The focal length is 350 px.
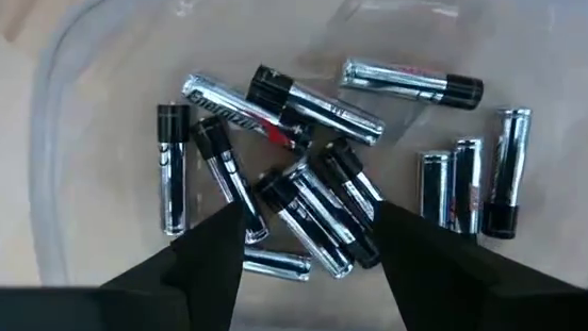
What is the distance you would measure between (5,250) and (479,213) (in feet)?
0.622

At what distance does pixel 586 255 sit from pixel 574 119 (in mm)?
56

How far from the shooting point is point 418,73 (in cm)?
11.7

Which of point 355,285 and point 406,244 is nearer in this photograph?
point 406,244

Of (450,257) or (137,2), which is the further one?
(137,2)

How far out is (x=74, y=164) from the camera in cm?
13.7

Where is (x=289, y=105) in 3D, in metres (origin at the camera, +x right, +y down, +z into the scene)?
(-0.002, -0.020, 0.116)

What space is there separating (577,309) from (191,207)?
0.372 ft

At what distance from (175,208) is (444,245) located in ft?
0.297

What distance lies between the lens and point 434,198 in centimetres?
11.9

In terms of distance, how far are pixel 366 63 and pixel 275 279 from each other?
0.091 metres

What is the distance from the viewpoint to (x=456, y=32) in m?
0.132

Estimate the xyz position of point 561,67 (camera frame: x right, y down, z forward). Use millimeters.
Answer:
(102, -37, 133)

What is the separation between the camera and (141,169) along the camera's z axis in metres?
0.138

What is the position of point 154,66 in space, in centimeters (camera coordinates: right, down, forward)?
(-5.4, -3.9, 13.2)

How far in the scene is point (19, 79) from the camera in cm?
13.2

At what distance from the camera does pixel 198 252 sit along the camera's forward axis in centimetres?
7.0

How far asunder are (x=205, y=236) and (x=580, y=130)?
146 mm

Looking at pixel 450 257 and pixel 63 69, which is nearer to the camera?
pixel 450 257

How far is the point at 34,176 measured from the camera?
13.8 cm

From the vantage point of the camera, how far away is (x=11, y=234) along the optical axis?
0.462ft
